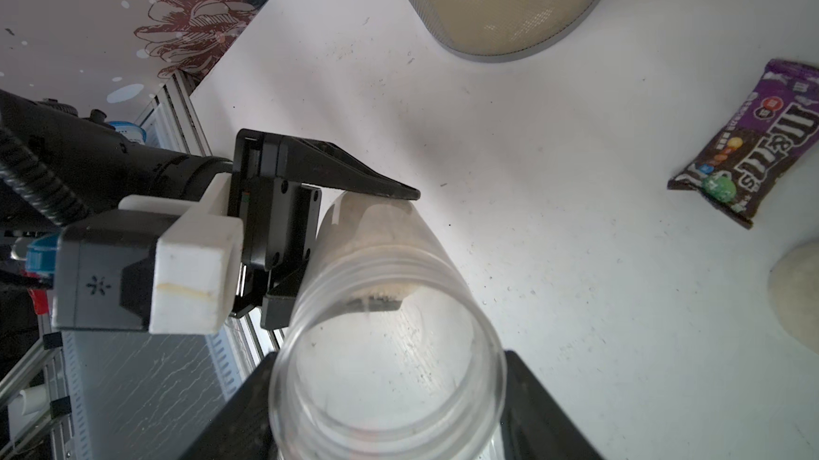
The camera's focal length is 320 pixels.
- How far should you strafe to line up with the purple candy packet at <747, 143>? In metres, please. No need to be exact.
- Approximately 0.28 metres to the right.
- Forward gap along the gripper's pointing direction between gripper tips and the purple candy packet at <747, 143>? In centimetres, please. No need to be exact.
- I'd say 18 centimetres.
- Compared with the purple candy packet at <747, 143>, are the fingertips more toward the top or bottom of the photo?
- The fingertips are nearer the bottom of the photo than the purple candy packet at <747, 143>.
